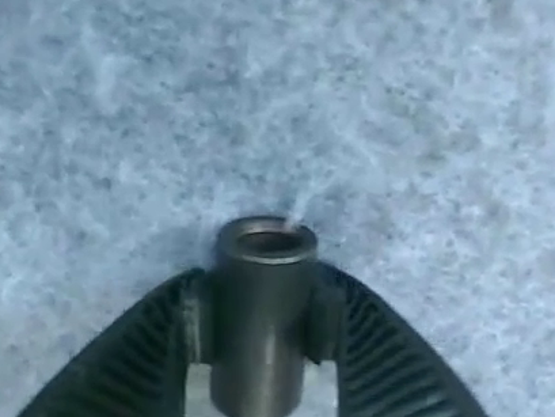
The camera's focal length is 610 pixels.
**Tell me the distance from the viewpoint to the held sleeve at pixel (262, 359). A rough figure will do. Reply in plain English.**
Close to 122 mm.

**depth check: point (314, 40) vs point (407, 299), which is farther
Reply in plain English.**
My answer is point (407, 299).

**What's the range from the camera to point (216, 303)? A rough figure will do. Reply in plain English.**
Point (216, 303) sits about 122 mm away.

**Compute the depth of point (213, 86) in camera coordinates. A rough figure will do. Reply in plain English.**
Around 119 mm.

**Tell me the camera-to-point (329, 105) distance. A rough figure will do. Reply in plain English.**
119 mm, roughly.

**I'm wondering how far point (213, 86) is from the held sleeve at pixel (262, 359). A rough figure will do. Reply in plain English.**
Around 54 mm, point to point.

